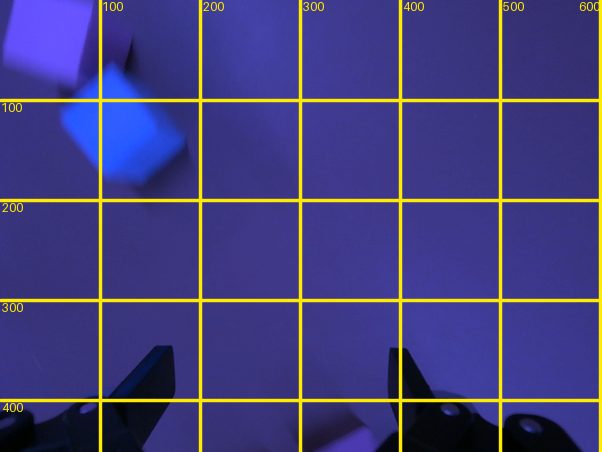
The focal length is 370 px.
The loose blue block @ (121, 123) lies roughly 23.2 centimetres from the fingertips.
